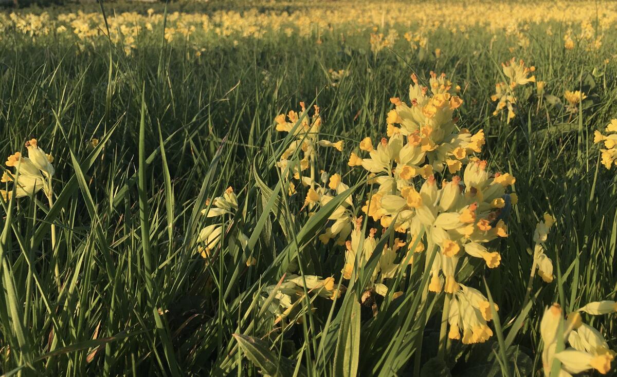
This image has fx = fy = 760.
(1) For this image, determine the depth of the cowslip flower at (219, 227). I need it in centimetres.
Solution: roughly 53.9 centimetres
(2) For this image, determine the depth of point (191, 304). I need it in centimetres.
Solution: roughly 53.2 centimetres
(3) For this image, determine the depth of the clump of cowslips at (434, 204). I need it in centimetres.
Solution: roughly 45.5 centimetres
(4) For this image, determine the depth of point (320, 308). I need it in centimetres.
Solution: roughly 52.5 centimetres
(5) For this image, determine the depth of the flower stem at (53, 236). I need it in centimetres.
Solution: roughly 51.7 centimetres
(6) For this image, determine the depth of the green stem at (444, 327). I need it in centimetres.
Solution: roughly 46.7 centimetres
